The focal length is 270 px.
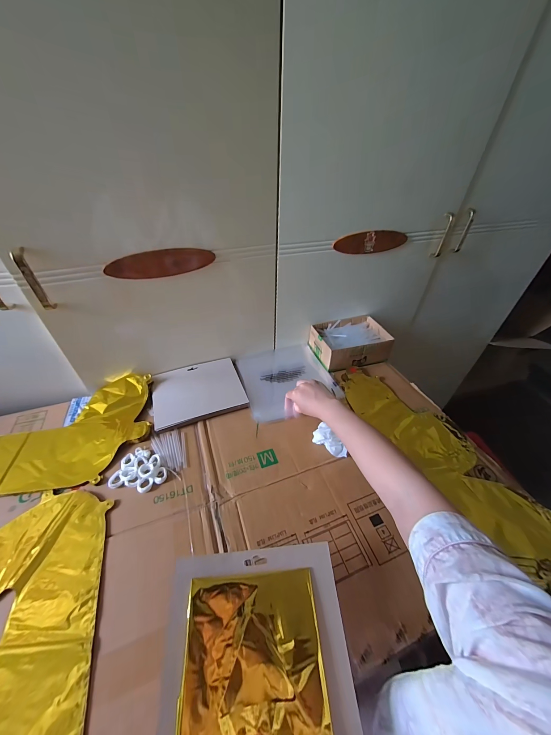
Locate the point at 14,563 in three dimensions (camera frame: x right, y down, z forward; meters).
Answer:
(-0.369, 0.278, 0.380)

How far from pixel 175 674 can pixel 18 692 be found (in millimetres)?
207

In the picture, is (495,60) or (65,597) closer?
(65,597)

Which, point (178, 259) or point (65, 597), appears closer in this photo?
point (65, 597)

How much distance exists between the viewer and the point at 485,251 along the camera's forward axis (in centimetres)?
96.8

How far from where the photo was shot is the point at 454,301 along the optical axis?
1086 mm

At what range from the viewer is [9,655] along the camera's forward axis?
1.046 feet

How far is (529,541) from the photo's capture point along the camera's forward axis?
1.390ft

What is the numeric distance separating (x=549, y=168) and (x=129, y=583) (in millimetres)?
1511

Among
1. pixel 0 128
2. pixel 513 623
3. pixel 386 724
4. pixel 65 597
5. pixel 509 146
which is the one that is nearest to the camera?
pixel 513 623

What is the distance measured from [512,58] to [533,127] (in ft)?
1.987

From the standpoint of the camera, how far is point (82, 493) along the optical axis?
1.486 ft

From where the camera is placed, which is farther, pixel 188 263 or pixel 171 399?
pixel 171 399

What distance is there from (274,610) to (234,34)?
957mm

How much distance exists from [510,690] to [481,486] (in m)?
0.385

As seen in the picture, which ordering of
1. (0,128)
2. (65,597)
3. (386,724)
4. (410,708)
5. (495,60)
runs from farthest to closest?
(495,60) → (0,128) → (65,597) → (386,724) → (410,708)

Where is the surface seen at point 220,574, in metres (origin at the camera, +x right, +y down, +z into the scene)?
(-0.065, 0.245, 0.318)

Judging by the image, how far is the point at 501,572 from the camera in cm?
23.3

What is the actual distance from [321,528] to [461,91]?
96.0 centimetres

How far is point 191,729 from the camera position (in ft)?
0.805

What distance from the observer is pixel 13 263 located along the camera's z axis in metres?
0.416

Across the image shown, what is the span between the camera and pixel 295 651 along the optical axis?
292 mm

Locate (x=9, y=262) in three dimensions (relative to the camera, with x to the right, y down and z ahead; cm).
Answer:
(-41.1, -16.1, 41.5)
